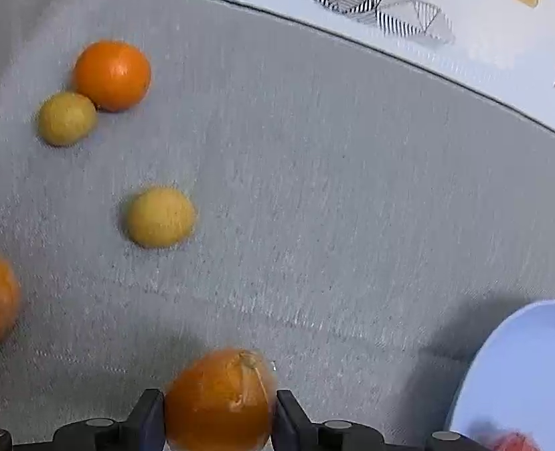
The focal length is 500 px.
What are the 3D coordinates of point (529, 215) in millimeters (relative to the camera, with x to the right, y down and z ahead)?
(171, -10, 309)

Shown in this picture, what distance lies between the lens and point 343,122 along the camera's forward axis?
290 millimetres

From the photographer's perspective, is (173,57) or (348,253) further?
(173,57)

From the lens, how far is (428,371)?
23.1 cm

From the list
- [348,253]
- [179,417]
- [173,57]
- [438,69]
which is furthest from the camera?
[438,69]

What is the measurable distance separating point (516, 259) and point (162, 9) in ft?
0.884

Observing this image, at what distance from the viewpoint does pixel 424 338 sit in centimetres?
23.8

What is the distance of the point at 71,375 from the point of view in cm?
17.9

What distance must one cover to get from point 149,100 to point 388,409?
0.196m

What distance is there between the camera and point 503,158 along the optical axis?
0.326 meters

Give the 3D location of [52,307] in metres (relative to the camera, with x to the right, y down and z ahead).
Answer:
(-0.093, 0.033, 0.190)

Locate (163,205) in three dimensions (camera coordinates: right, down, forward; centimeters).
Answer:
(-4.8, -0.9, 20.6)

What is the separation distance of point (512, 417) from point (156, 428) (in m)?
0.199

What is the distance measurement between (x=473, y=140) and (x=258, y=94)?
0.153 m

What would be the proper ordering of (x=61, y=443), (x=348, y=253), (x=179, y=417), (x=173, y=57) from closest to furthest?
(x=61, y=443)
(x=179, y=417)
(x=348, y=253)
(x=173, y=57)

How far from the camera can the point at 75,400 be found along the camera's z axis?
175 mm

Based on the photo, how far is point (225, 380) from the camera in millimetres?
137

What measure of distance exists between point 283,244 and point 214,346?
61 millimetres

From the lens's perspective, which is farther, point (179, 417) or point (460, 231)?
point (460, 231)

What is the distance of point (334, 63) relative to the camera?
314 mm

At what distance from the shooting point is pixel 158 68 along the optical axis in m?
0.267

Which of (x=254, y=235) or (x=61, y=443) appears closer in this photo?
(x=61, y=443)

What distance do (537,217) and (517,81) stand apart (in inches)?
5.42
